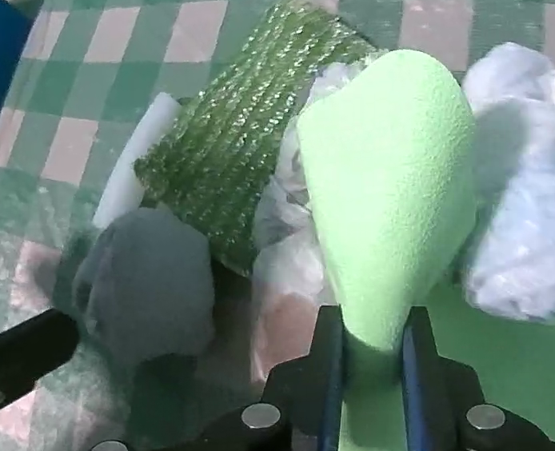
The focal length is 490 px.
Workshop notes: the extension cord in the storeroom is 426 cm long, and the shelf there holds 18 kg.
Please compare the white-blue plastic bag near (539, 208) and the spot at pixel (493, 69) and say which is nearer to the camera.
The nearer one is the white-blue plastic bag near (539, 208).

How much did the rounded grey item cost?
Can't tell from the photo.

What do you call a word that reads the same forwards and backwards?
A palindrome

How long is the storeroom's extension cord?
426 cm

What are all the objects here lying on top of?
They are lying on a green and white checked surface.

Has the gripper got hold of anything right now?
Yes, a soft-looking light green piece.

